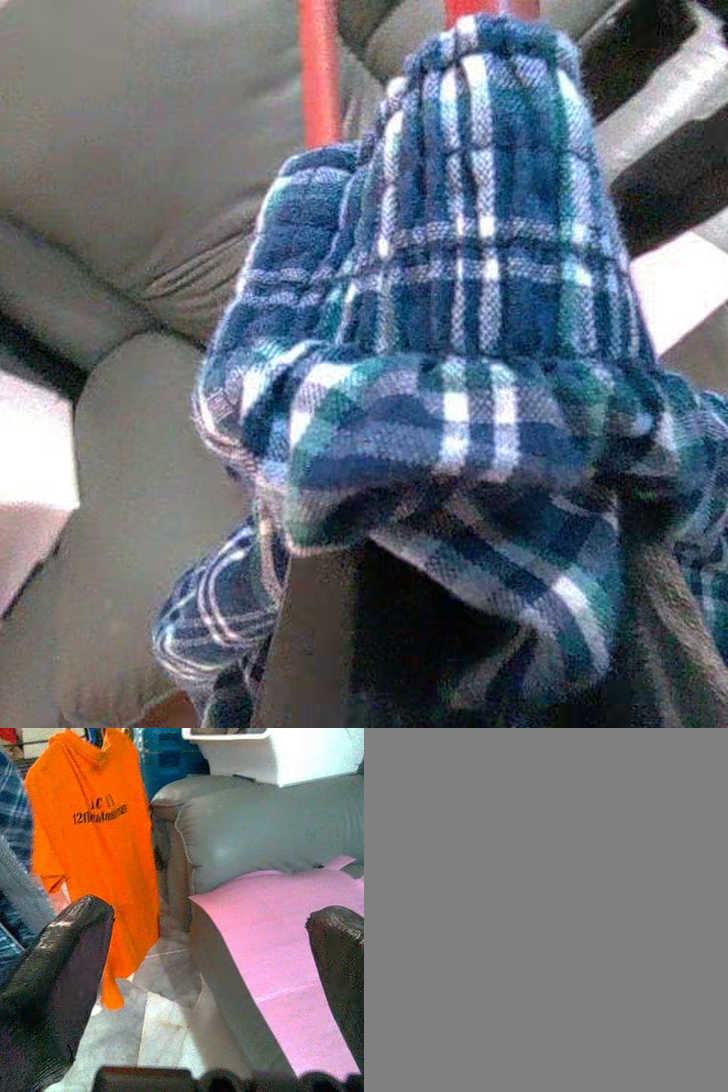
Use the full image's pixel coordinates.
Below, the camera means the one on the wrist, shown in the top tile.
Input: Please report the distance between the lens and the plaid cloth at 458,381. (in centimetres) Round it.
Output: Looks like 6cm.
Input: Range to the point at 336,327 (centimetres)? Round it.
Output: Close to 7cm.
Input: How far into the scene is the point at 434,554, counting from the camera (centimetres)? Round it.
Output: About 6cm from the camera.
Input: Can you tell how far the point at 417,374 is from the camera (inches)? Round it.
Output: I'd say 2in.
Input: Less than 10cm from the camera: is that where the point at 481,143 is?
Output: yep
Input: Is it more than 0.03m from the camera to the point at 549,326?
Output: yep
